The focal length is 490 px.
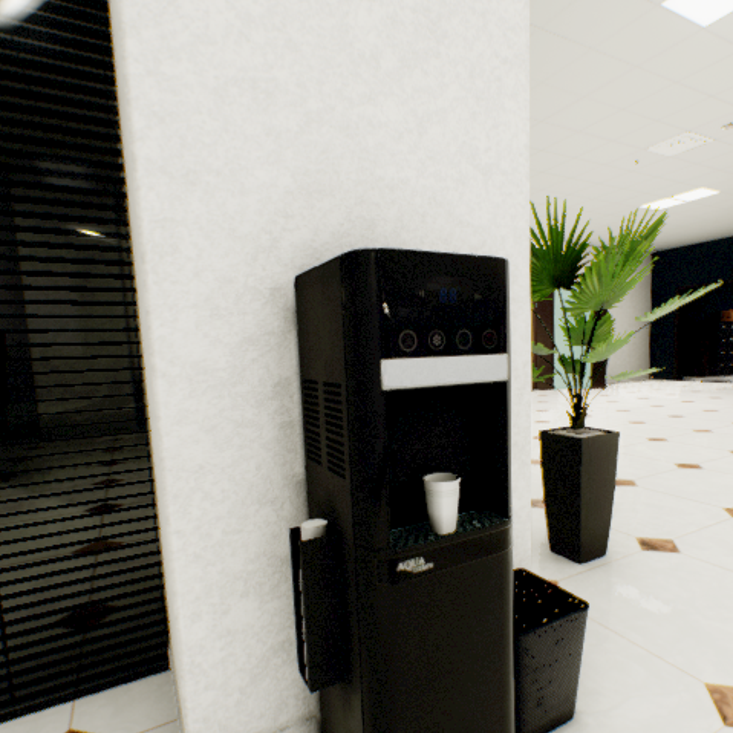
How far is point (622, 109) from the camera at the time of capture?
441 centimetres

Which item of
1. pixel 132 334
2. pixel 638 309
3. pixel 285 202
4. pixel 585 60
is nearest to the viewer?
pixel 285 202

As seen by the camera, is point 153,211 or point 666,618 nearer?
point 153,211

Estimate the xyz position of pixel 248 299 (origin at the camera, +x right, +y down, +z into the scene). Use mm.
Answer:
(-243, -135, 1076)

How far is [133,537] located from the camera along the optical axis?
103 inches

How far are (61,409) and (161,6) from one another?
618 cm

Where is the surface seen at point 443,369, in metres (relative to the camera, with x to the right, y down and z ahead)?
(0.14, 0.01, 0.85)

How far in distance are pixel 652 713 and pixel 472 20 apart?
1816 mm

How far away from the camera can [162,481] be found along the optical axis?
102cm

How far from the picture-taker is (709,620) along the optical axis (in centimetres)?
147

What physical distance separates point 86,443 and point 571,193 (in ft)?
22.7

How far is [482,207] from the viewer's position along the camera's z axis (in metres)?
1.33

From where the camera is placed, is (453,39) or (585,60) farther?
(585,60)

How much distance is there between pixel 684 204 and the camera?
24.1 feet

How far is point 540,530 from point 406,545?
1799 mm

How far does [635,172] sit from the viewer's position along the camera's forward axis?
5.97 metres

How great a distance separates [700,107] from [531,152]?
1.58 metres

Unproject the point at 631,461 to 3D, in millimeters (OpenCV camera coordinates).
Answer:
(2086, 756, 3619)

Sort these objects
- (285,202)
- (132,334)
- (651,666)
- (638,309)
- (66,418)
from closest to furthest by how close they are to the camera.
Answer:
(285,202) < (651,666) < (66,418) < (132,334) < (638,309)

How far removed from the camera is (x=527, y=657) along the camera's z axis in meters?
1.02

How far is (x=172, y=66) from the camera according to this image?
1.02m

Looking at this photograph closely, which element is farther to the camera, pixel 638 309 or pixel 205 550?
pixel 638 309

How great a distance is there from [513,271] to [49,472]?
14.6 feet
